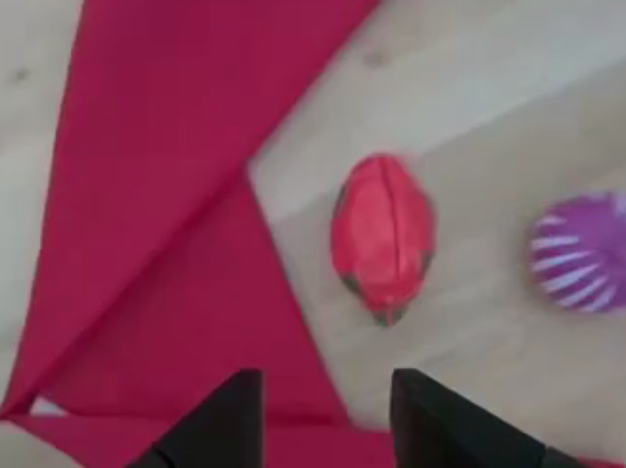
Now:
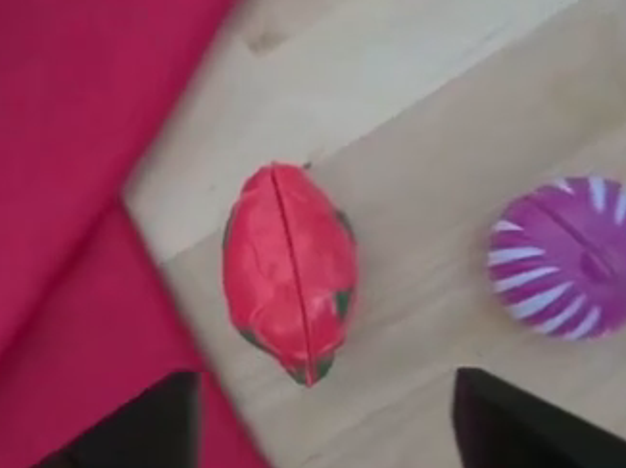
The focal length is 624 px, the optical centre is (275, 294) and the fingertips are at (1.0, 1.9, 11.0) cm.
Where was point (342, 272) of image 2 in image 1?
[427, 239]
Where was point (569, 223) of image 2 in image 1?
[598, 221]
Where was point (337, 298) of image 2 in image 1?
[422, 258]
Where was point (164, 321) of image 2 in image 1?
[272, 267]
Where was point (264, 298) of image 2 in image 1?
[366, 252]
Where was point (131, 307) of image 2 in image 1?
[245, 255]
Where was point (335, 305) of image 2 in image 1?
[419, 264]
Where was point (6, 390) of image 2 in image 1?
[131, 312]
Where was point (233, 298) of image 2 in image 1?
[338, 252]
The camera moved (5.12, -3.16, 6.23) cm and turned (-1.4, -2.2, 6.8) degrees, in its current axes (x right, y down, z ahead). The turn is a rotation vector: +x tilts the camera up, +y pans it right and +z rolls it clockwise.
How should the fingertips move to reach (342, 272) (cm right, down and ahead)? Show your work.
Same point in image 1: (427, 239)
Lens distortion: small
Without the rotation = (427, 239) rotated by (1.4, 2.2, -6.8) degrees = (444, 204)
Shift in x = 444 − 342 = 102 px
Pixels from centre = 444 − 275 = 169 px
Depth = (focal length × move right − pixels from centre × move ahead) / shift = (624 × 5.12 − 169 × 6.23) / 102 = (3194.88 − 1052.87) / 102 = 2142.01 / 102 = 21.0 cm
Right of the camera = (x − centre x) × depth / focal length = (342 − 275) × 21.0 / 624 = 2.3 cm
Down from the camera = (y − centre y) × depth / focal length = (272 − 294) × 21.0 / 624 = -0.7 cm
Offset = (right, down, depth) − fingertips = (2.3, -0.7, 21.0) − (1.0, 1.9, 11.0) = (1.3, -2.6, 10.0) cm
If I closed now, would that point be between the fingertips? no
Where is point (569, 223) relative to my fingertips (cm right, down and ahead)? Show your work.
Same point in image 1: (598, 221)
Lens distortion: small
Without the rotation = (598, 221) rotated by (1.4, 2.2, -6.8) degrees = (618, 164)
Shift in y = 164 − 223 = -59 px
Pixels from centre = 164 − 294 = -130 px
Depth = (focal length × move down − pixels from centre × move ahead) / shift = (624 × (-3.16) − (-130) × 6.23) / (-59) = (-1971.84 − (-809.9)) / (-59) = -1161.94 / (-59) = 19.7 cm
Right of the camera = (x − centre x) × depth / focal length = (569 − 275) × 19.7 / 624 = 9.3 cm
Down from the camera = (y − centre y) × depth / focal length = (223 − 294) × 19.7 / 624 = -2.2 cm
Offset = (right, down, depth) − fingertips = (9.3, -2.2, 19.7) − (1.0, 1.9, 11.0) = (8.3, -4.1, 8.7) cm
If I closed now, would that point be between the fingertips? no
